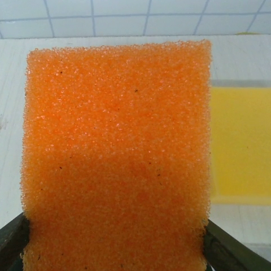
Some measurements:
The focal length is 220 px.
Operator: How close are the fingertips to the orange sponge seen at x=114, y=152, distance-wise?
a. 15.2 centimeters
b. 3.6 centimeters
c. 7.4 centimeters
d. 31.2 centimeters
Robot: b.
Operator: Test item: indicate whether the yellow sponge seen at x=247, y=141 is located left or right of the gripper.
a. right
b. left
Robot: a.
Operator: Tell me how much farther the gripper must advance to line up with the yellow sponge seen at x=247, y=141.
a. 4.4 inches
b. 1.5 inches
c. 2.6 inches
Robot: c.
